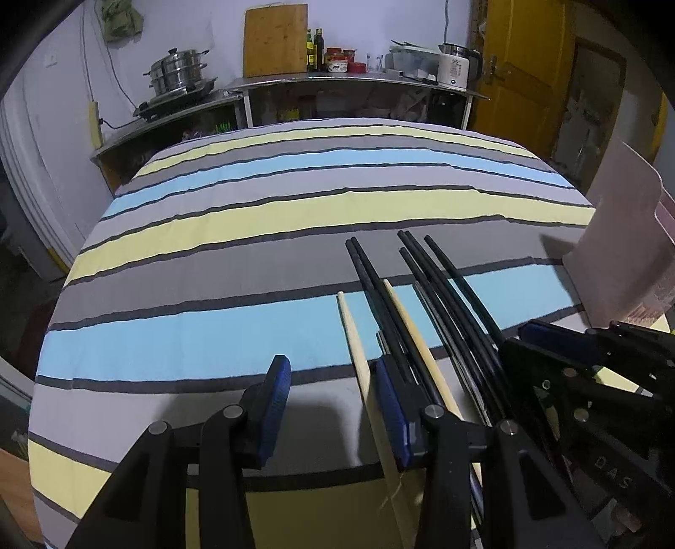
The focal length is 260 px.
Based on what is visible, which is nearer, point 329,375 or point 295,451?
point 295,451

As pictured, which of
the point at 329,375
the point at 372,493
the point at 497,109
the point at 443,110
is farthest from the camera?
the point at 443,110

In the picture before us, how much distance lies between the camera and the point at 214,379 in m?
0.121

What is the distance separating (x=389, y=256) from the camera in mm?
171

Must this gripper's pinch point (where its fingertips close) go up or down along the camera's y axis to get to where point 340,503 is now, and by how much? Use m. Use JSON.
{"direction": "down", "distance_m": 0.057}

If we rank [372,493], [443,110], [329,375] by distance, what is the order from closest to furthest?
[372,493] → [329,375] → [443,110]

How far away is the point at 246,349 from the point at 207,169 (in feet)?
0.814

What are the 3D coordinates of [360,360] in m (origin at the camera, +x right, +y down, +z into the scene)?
(0.013, 0.033, 0.128)

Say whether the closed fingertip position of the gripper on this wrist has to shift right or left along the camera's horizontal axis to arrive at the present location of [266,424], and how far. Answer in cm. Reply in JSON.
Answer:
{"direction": "left", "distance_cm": 2.1}

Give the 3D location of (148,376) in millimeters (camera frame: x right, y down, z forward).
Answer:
(-109, 48, 118)

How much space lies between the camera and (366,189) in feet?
0.724

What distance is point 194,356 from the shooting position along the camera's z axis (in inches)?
5.01

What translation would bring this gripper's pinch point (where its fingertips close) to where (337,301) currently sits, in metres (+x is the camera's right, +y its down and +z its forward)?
(0.002, -0.031, 0.020)

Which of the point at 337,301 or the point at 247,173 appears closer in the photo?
the point at 337,301

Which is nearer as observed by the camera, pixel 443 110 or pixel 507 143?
pixel 507 143

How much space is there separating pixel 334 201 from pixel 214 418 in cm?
18.6

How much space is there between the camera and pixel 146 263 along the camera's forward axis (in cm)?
16.9

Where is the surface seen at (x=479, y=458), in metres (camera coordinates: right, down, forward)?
(0.047, 0.053, 0.061)

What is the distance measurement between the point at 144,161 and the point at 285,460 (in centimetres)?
135.8

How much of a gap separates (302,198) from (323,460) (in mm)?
195

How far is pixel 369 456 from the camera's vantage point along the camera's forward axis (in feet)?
0.331

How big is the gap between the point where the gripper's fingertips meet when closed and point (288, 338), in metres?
0.027

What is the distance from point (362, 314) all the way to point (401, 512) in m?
0.107

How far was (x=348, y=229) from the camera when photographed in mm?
187

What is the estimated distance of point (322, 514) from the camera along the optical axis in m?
0.084

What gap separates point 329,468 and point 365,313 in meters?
0.084

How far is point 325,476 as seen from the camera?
3.75 inches
